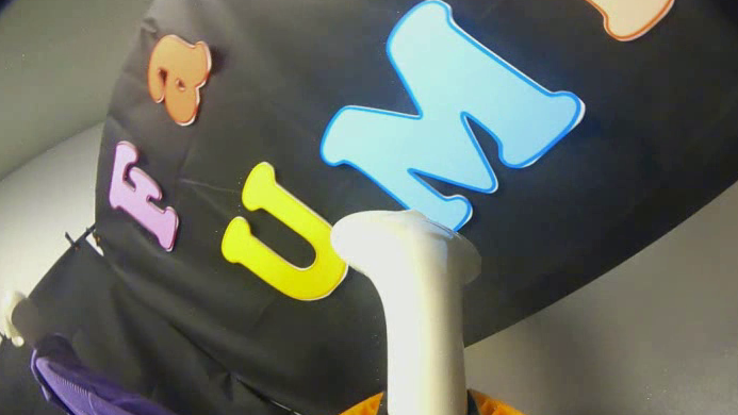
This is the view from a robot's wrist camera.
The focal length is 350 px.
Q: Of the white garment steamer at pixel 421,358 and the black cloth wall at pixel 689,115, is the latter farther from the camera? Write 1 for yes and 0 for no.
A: 1
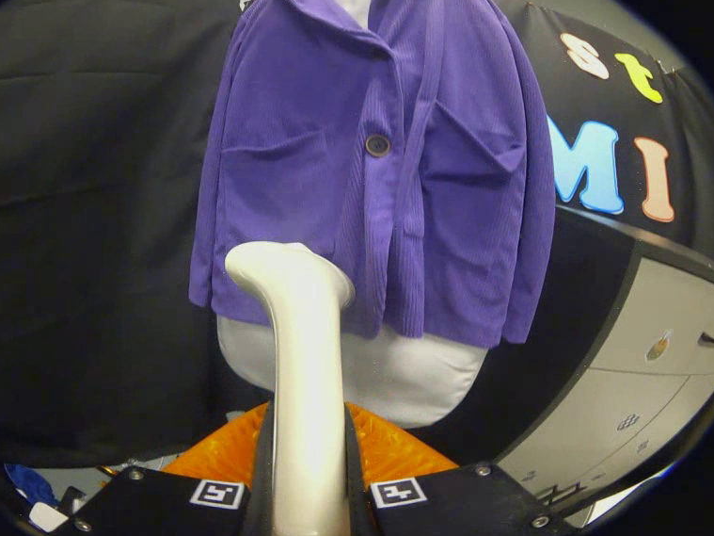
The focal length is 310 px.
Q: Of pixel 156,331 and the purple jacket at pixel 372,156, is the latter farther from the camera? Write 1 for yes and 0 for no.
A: 0
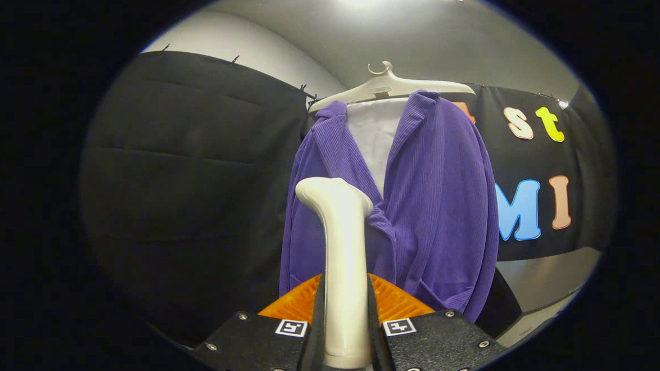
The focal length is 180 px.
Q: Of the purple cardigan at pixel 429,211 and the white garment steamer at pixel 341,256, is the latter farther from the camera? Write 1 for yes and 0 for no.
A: 0
